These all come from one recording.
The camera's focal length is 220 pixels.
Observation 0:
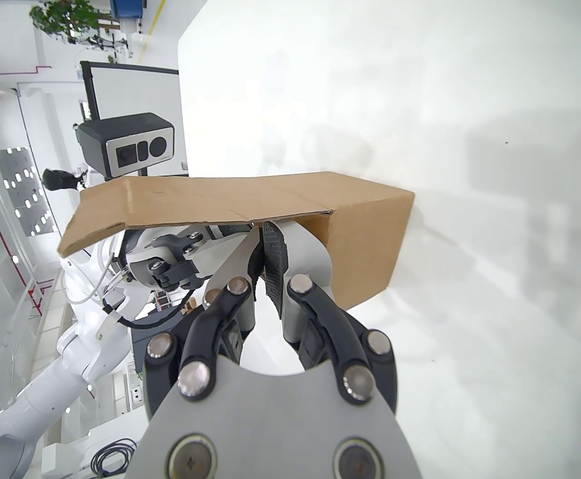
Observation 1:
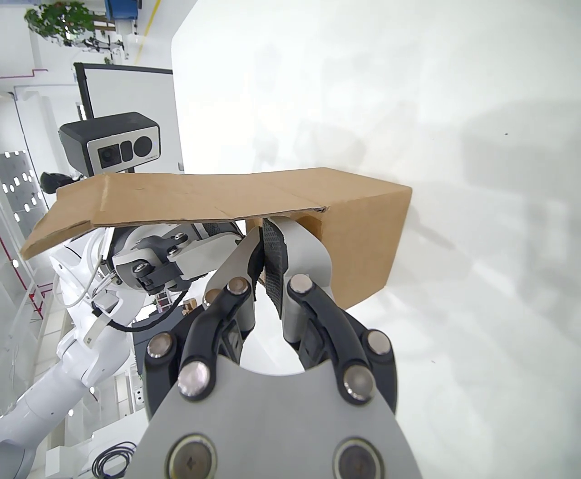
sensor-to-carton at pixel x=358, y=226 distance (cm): 11.5
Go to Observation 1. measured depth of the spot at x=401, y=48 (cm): 12.2
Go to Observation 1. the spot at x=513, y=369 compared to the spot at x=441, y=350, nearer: spot at x=513, y=369
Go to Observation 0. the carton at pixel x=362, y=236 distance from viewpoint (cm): 12.2
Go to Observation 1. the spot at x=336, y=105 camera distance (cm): 16.9
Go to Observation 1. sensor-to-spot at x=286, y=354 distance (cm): 34.1
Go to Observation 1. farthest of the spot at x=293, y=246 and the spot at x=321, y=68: spot at x=321, y=68
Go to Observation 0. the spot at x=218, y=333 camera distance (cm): 6.9
